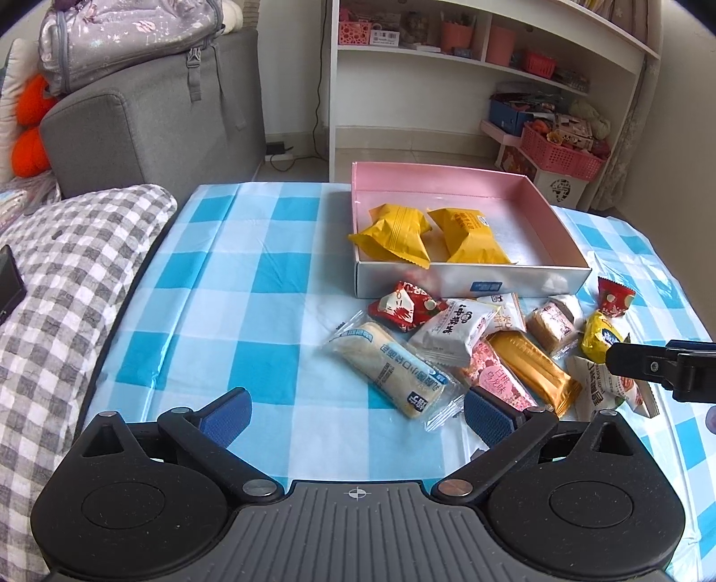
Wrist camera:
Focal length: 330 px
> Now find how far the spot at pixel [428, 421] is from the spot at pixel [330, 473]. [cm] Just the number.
8.2
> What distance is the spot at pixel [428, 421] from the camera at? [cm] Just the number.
23.8
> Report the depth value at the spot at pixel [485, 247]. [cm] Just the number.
30.4
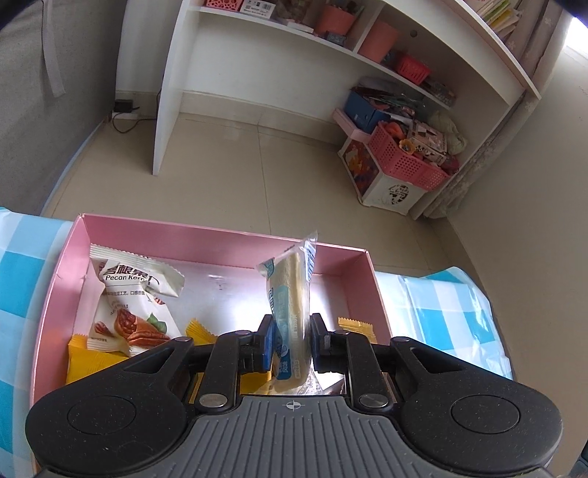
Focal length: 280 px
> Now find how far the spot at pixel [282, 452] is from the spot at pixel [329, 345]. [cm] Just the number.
6.1
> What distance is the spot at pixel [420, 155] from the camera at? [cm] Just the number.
78.2
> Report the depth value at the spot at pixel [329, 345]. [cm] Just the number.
10.3
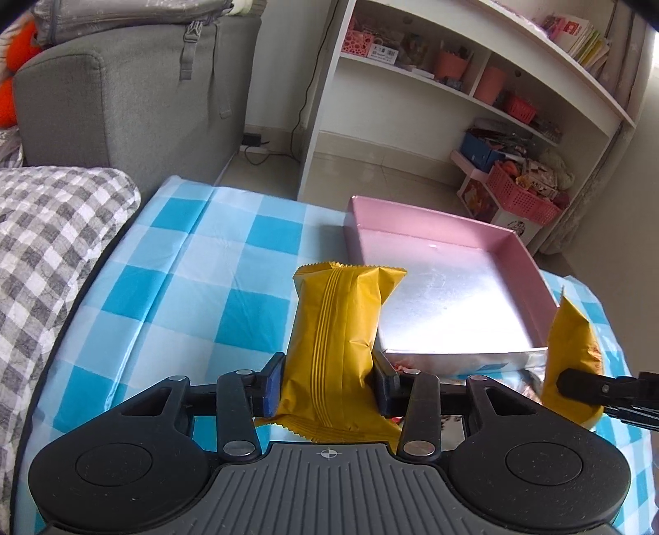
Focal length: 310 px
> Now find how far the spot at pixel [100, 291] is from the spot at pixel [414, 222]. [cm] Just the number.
35.4
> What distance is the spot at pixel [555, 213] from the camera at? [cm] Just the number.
90.7
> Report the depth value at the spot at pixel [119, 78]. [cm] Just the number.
22.3
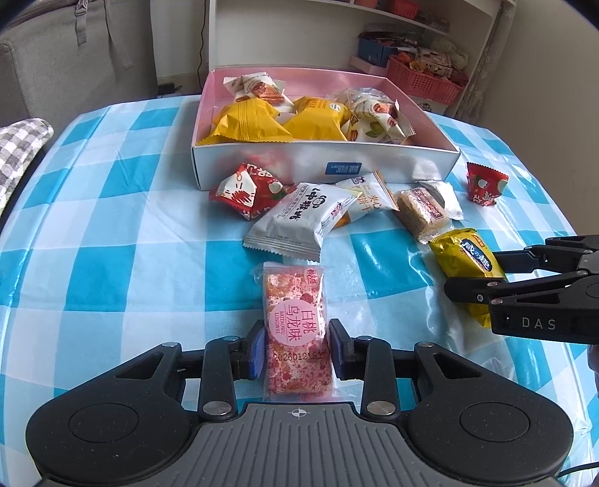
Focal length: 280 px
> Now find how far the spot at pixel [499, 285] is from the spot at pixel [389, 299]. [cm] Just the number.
7.8
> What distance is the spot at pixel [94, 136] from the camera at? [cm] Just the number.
25.2
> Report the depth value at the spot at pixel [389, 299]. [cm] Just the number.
18.9
